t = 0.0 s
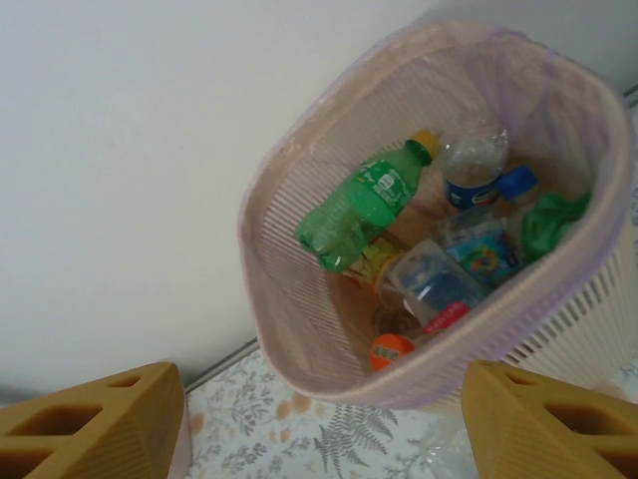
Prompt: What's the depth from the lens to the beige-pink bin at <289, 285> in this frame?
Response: about 0.333 meters

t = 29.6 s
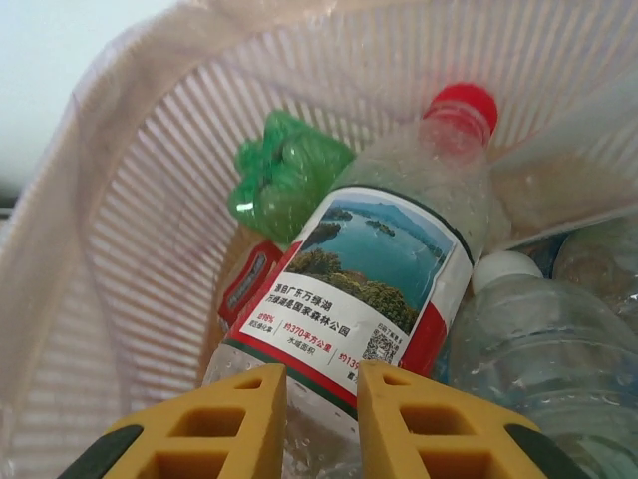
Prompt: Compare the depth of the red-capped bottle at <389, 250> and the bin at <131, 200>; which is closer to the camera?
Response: the red-capped bottle

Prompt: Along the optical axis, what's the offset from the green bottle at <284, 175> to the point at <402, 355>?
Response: about -0.056 meters

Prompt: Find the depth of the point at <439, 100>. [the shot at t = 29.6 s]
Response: about 0.169 meters

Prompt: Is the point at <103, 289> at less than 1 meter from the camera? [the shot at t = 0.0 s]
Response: yes

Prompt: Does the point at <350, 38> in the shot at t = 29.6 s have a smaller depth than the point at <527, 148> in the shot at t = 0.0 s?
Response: yes

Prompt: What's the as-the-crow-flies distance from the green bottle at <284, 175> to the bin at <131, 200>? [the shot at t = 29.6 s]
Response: about 0.060 meters

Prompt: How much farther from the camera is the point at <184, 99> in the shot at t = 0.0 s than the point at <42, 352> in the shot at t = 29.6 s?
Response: 0.300 meters

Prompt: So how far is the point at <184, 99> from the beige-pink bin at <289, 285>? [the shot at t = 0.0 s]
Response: about 0.235 meters

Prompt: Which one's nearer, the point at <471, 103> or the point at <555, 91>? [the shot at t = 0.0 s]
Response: the point at <555, 91>

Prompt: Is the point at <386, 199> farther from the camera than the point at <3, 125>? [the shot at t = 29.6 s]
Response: no

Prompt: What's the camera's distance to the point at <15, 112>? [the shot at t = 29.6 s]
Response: about 0.393 meters

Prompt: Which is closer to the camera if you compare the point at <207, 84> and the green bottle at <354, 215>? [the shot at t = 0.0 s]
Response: the green bottle at <354, 215>

